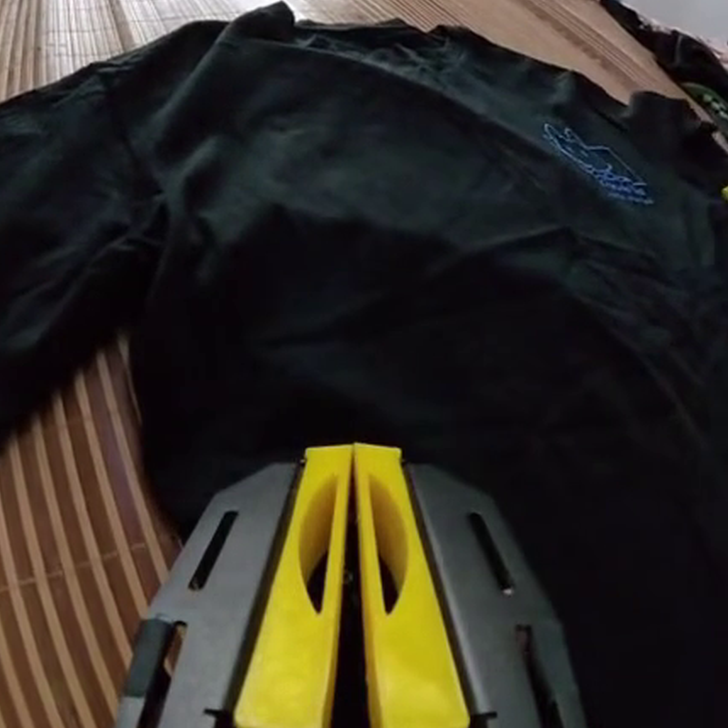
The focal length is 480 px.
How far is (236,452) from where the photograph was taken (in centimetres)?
17.9

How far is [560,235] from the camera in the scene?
1.036ft

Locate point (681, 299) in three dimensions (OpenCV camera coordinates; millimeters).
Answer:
(252, -60, 337)

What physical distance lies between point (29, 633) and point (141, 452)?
8.4cm

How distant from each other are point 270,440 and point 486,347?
12.2 centimetres

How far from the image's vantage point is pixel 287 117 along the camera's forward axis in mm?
320

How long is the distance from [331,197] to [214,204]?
0.219 feet

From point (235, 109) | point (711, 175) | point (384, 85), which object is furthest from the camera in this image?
point (711, 175)

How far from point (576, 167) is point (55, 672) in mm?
501

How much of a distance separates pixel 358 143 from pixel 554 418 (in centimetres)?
22.0

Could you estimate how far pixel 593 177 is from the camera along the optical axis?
404 mm

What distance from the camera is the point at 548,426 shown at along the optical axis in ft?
0.751

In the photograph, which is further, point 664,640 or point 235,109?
point 235,109

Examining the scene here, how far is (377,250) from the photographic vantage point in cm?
25.5

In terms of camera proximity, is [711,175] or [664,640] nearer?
[664,640]

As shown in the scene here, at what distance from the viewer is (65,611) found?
13.6 cm

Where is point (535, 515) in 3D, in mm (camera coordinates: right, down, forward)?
(79, 66, 202)

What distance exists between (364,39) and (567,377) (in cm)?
39.2

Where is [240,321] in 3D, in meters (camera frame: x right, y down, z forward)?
(-0.055, -0.020, 0.210)

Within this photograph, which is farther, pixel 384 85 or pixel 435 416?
pixel 384 85

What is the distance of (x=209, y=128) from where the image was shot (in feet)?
0.949

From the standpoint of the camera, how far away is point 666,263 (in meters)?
0.360

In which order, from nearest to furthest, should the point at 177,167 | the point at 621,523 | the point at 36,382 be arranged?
1. the point at 36,382
2. the point at 621,523
3. the point at 177,167
